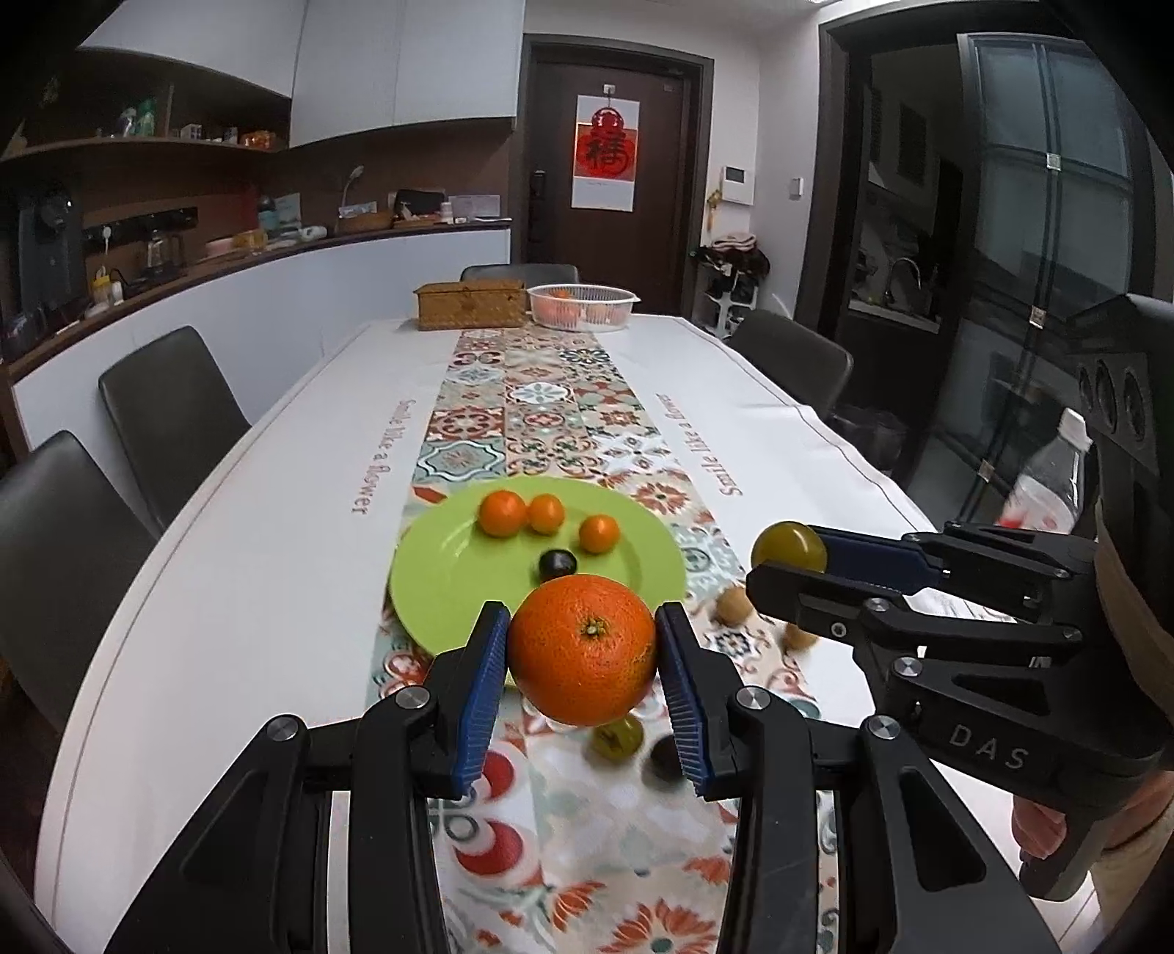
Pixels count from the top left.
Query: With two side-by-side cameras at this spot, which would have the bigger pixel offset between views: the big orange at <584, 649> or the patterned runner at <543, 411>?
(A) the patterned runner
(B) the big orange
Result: B
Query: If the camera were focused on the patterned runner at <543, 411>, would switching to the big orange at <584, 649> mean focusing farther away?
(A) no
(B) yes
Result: A
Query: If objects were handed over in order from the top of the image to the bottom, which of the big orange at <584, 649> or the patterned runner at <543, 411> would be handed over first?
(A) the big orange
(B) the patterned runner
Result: B
